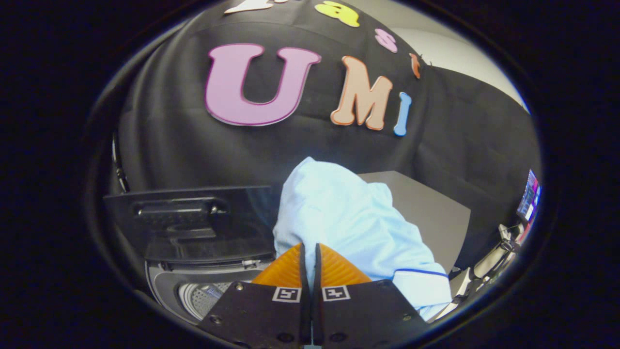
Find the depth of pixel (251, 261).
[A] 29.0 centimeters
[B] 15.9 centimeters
A
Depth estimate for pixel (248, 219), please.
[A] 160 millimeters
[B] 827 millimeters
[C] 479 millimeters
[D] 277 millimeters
D
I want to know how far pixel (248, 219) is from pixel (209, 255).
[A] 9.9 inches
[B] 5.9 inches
B
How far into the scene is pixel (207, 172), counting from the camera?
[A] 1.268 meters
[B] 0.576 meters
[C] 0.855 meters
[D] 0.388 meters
D
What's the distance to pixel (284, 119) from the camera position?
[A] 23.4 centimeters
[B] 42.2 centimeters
B
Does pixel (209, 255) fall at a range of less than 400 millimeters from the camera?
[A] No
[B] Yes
B
